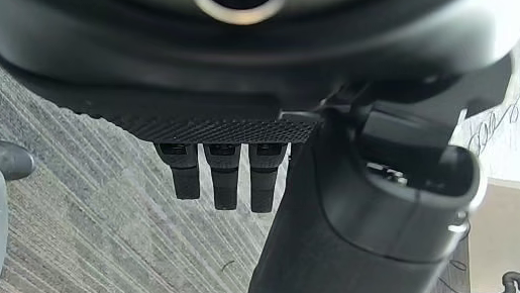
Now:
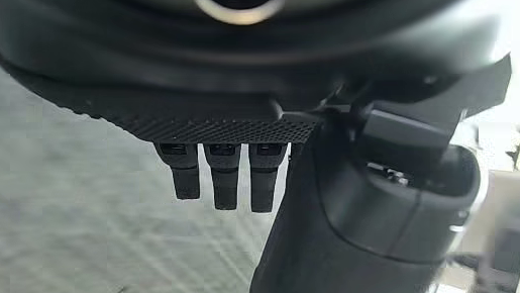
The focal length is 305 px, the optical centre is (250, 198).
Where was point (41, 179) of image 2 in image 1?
hidden
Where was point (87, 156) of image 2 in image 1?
hidden
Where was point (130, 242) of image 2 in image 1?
[239, 224]
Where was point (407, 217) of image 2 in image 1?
on the gripper
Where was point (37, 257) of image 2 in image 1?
[177, 224]
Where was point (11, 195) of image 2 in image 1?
[169, 174]
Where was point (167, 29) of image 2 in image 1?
on the gripper
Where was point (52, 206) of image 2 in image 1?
hidden
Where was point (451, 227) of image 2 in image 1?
on the gripper
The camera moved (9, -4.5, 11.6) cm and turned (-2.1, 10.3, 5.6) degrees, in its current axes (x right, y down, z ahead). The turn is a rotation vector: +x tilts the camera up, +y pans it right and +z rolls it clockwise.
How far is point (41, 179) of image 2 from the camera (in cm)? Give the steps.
Same point in image 1: hidden, so can't triangulate
Depth ≈ 50.7 cm
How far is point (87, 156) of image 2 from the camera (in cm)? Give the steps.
Same point in image 1: hidden, so can't triangulate
Depth ≈ 54.5 cm
